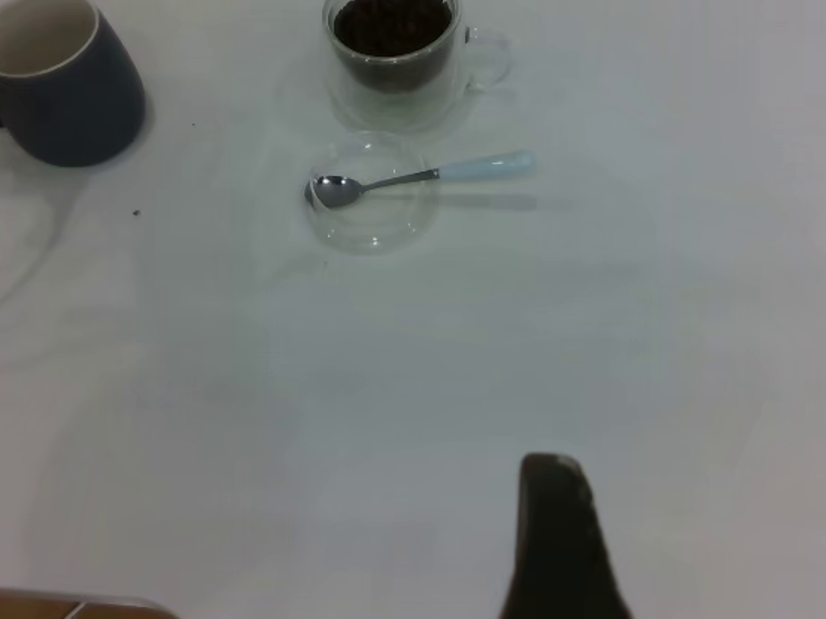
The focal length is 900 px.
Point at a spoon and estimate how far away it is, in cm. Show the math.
Pixel: (336, 193)
Endpoints: (304, 195), (534, 166)
Size in pixels = √((534 - 304)² + (195 - 166)²) = 232 px
Real size ≈ 14.8 cm
Depth = focal length · real size / size in pixels = 900 · 14.8 / 232 = 57.4 cm
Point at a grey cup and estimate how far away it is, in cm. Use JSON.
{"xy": [60, 75], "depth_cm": 55.0}
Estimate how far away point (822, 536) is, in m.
0.452
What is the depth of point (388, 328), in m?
0.531
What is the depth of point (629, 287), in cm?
53.2
